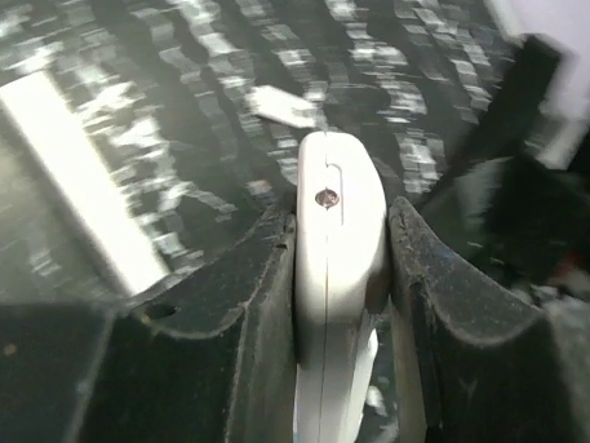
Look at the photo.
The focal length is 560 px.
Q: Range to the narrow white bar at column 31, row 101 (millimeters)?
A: 339 mm
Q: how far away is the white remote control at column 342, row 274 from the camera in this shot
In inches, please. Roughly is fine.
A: 4 in
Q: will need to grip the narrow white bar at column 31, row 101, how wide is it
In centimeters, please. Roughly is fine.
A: 3 cm
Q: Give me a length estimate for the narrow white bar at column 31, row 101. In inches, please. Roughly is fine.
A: 6 in
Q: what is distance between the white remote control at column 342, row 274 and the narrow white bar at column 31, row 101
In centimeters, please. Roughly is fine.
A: 31 cm
